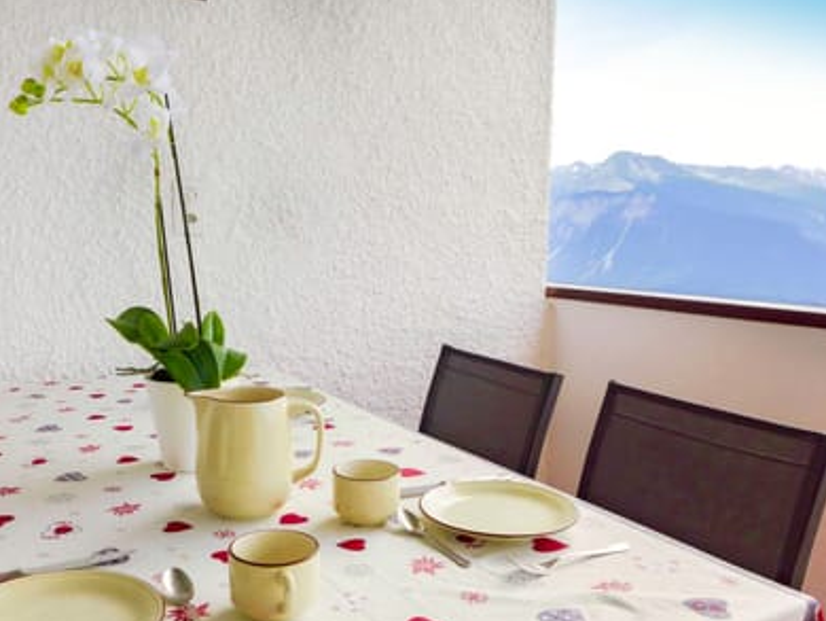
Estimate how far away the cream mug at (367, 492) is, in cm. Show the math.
Opposite edges: (368, 458), (368, 527)
True size ≈ 8.1 cm
Size in pixels = 527 − 458 = 69 px
Focal length ≈ 740 px
Depth = focal length × true size / size in pixels = 740 × 8.1 / 69 = 86.9 cm
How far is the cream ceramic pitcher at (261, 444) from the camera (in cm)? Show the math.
Opposite edges: (195, 452), (323, 452)
True size ≈ 14.6 cm
Size in pixels = 323 − 195 = 128 px
Depth = focal length × true size / size in pixels = 740 × 14.6 / 128 = 84.4 cm
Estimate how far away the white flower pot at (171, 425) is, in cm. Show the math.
Opposite edges: (166, 381), (186, 473)
True size ≈ 13.1 cm
Size in pixels = √((186 − 166)² + (473 − 381)²) = 94 px
Depth = focal length × true size / size in pixels = 740 × 13.1 / 94 = 103.1 cm
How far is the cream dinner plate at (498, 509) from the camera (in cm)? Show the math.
Opposite edges: (418, 509), (579, 510)
True size ≈ 19.5 cm
Size in pixels = √((579 − 418)² + (510 − 509)²) = 161 px
Depth = focal length × true size / size in pixels = 740 × 19.5 / 161 = 89.6 cm
